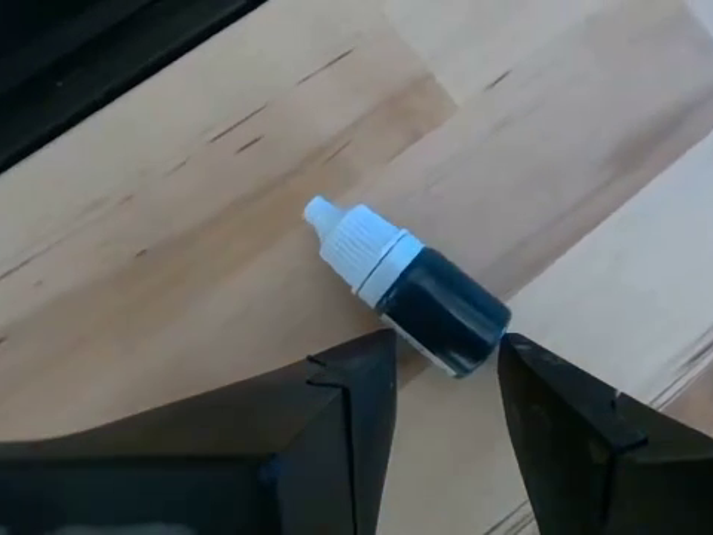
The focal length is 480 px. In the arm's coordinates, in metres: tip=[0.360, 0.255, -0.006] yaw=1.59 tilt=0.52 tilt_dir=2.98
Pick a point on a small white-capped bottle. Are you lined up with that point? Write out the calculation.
Small white-capped bottle: pixel (444, 312)
Where the gripper would land: (455, 349)
Gap right in the picture ≈ -0.006 m
Gap up in the picture ≈ 0.007 m
Picture right, in the arm's axes = (cos(yaw), sin(yaw)) = (cos(1.59), sin(1.59)) = (-0.019, 1.000)
Picture up, in the arm's axes = (-sin(yaw), cos(yaw)) = (-1.000, -0.019)
Move = gap right * picture right + gap up * picture up = -0.006 * (-0.019, 1.000) + 0.007 * (-1.000, -0.019) = (-0.007, -0.006) m
New position = tip + move = (0.360, 0.255) + (-0.007, -0.006) = (0.353, 0.249) m
Distance to move = sqrt((-0.007)^2 + (-0.006)^2) = 0.009 m
Lined up (within 0.02 m)? 0.009 < 0.02, so yes
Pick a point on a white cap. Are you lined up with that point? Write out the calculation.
White cap: pixel (367, 250)
Where the gripper would land: (455, 349)
Gap right in the picture ≈ -0.020 m
Gap up in the picture ≈ 0.019 m
Picture right, in the arm's axes = (cos(yaw), sin(yaw)) = (cos(1.59), sin(1.59)) = (-0.019, 1.000)
Picture up, in the arm's axes = (-sin(yaw), cos(yaw)) = (-1.000, -0.019)
Move = gap right * picture right + gap up * picture up = -0.020 * (-0.019, 1.000) + 0.019 * (-1.000, -0.019) = (-0.019, -0.020) m
New position = tip + move = (0.360, 0.255) + (-0.019, -0.020) = (0.341, 0.235) m
Distance to move = sqrt((-0.019)^2 + (-0.020)^2) = 0.028 m
Lined up (within 0.02 m)? 0.028 >= 0.02, so no
